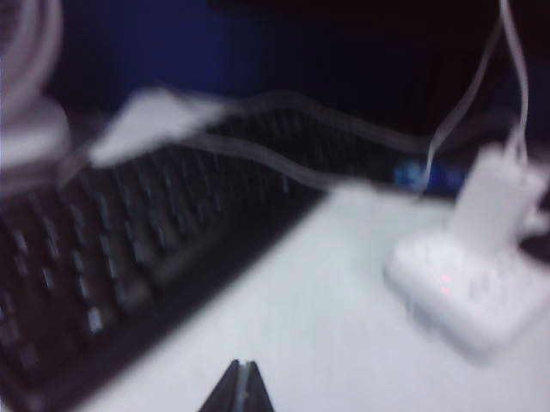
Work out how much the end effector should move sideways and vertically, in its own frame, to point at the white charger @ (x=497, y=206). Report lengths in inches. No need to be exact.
Right: 6 inches / down: 2 inches.
